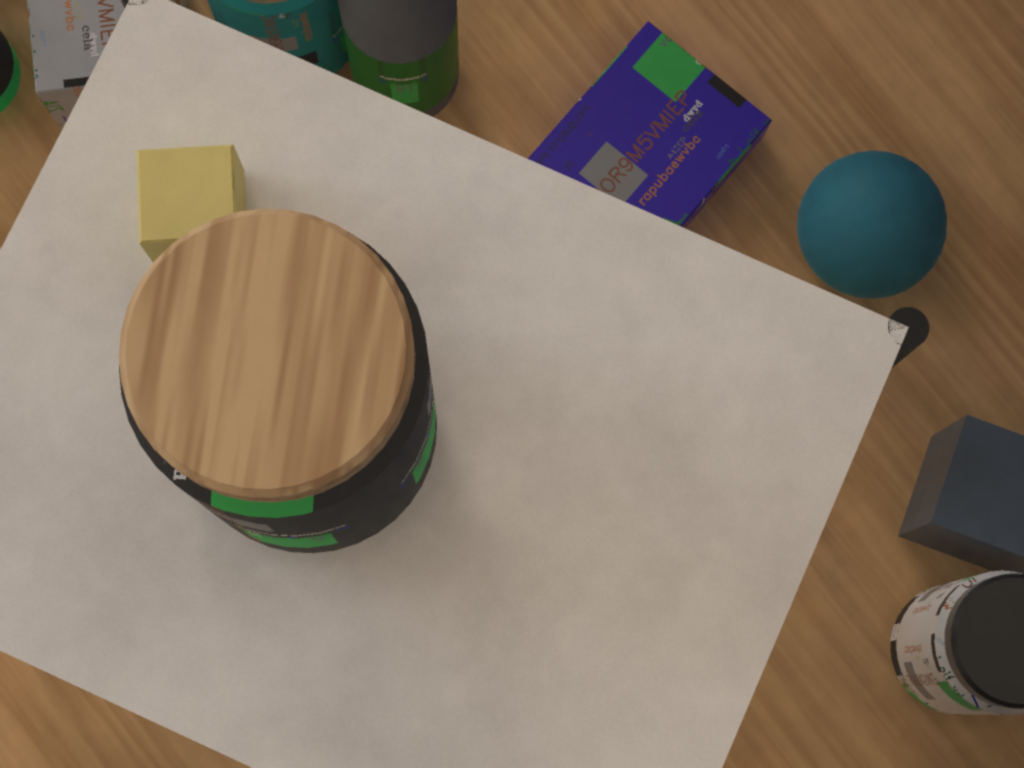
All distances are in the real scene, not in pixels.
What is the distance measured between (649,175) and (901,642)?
25.3 cm

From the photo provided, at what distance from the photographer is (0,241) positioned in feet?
3.068

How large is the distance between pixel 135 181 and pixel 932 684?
0.427 meters

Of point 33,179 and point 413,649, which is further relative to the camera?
point 33,179

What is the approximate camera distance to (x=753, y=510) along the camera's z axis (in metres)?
0.623

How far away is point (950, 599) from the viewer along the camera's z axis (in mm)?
817

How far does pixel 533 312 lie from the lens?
63.3 centimetres

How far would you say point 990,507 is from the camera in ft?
2.798

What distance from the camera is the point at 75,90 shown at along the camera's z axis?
85.7 cm

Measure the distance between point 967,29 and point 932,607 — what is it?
1.021 feet

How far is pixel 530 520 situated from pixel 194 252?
0.577ft

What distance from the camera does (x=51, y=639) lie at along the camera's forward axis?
0.611 meters

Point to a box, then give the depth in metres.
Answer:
(655, 130), 0.922 metres

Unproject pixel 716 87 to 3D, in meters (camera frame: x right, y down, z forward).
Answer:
(0.101, -0.146, 0.926)

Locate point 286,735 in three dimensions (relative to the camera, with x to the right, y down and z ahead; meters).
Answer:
(-0.073, 0.113, 0.607)

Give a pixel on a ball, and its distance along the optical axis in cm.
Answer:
(872, 224), 87.3 cm

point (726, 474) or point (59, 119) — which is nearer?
point (726, 474)

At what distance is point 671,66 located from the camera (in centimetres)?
92.8

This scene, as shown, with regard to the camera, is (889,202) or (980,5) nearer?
(889,202)
